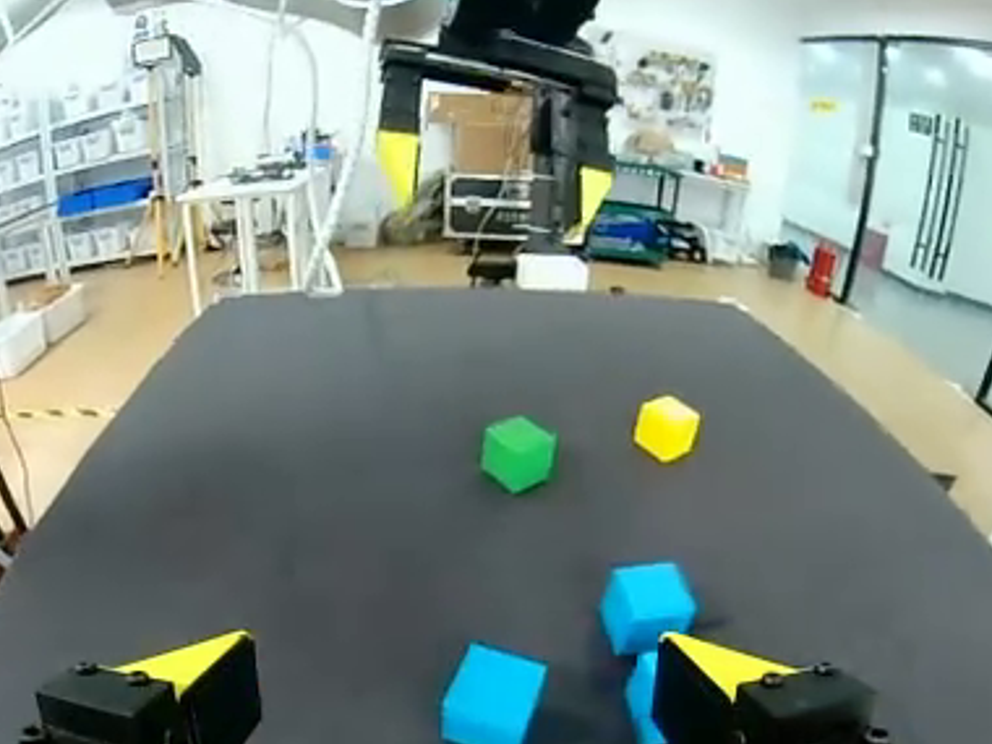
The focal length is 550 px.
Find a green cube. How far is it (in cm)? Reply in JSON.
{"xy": [520, 452], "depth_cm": 31.4}
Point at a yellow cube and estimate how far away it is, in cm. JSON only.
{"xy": [664, 429], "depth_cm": 35.5}
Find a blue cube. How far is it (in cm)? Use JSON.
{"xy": [492, 700], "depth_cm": 17.9}
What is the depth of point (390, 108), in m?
0.24
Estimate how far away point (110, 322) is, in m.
2.67
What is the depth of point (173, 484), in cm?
31.1
